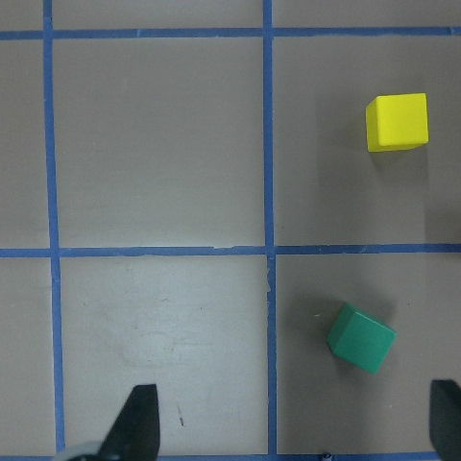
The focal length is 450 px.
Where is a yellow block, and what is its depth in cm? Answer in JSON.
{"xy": [398, 117], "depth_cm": 43.6}
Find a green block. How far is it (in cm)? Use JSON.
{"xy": [359, 338], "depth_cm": 44.4}
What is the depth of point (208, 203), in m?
0.486
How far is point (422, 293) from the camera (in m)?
0.493
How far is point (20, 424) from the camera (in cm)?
49.7
